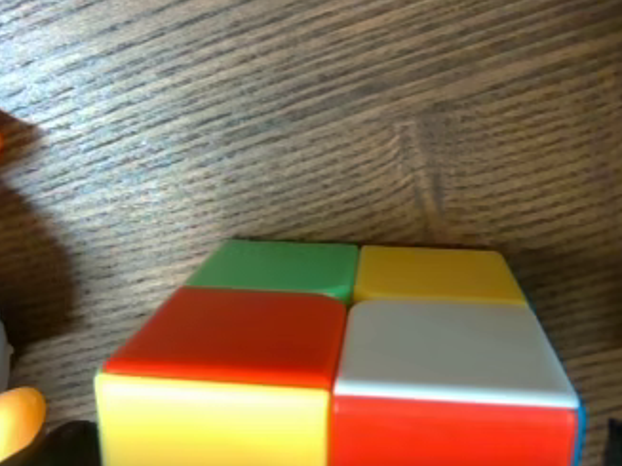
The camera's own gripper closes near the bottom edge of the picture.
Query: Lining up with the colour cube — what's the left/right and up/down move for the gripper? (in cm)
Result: Left by 0.0 cm, then up by 2.9 cm.
